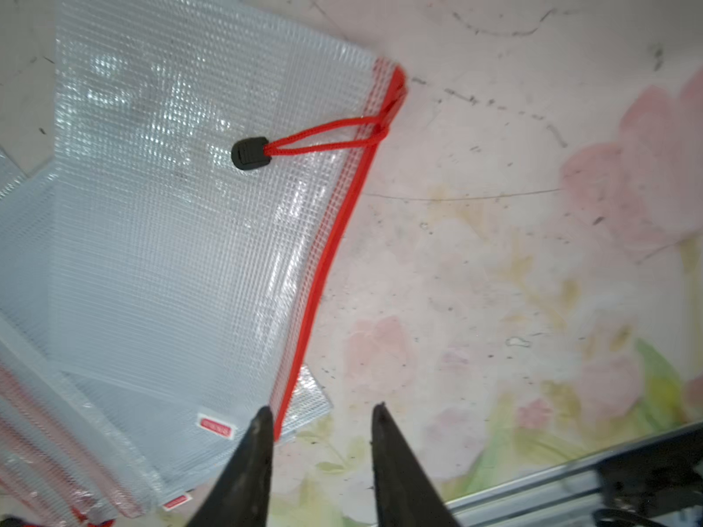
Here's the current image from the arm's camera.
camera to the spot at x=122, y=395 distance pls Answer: 219mm
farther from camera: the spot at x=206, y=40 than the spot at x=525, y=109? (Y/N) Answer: N
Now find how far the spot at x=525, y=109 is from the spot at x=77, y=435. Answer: 399mm
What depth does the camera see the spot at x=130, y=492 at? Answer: 258mm
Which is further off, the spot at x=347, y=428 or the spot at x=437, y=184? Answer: The spot at x=347, y=428
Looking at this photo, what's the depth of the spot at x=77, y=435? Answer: 231mm
